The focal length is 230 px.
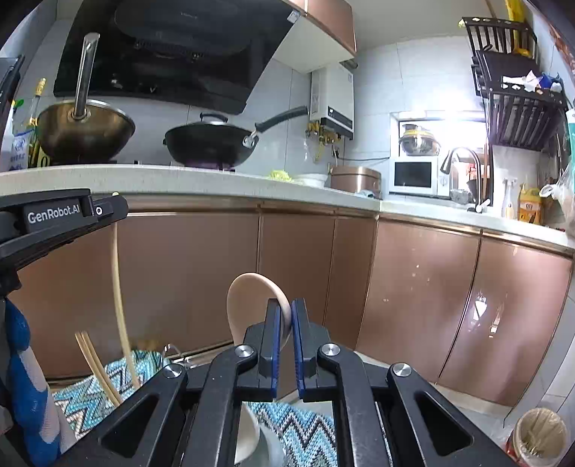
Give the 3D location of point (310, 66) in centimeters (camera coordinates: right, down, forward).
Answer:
(14.8, -106.3, 117.9)

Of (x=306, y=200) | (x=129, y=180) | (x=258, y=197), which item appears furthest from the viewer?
(x=306, y=200)

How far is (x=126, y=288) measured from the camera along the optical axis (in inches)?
12.83

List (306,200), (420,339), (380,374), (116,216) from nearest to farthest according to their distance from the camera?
(380,374), (116,216), (306,200), (420,339)

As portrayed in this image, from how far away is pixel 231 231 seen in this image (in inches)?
18.48

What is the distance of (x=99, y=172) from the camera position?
0.268m

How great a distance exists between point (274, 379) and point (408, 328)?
97.0 centimetres

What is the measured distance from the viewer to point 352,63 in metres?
1.464

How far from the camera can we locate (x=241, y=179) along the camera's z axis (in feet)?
1.507

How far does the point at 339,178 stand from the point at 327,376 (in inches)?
54.45

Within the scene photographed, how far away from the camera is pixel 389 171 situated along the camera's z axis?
4.606 ft

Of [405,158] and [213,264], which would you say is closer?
[213,264]

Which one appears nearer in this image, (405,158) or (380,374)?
(380,374)

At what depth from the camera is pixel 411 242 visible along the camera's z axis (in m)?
0.822

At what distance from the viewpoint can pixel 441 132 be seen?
1147mm

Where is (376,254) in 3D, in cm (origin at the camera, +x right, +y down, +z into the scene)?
(38.2, 8.9, 93.9)

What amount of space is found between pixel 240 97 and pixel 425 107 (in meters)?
1.194

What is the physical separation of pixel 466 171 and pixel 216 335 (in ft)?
4.718

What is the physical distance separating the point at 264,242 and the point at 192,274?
0.183 meters

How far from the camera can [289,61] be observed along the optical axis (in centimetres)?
113.6

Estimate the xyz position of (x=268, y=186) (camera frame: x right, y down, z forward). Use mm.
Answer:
(-42, -106, 510)

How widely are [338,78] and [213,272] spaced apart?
1513 millimetres

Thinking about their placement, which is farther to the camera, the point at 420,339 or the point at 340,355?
the point at 420,339
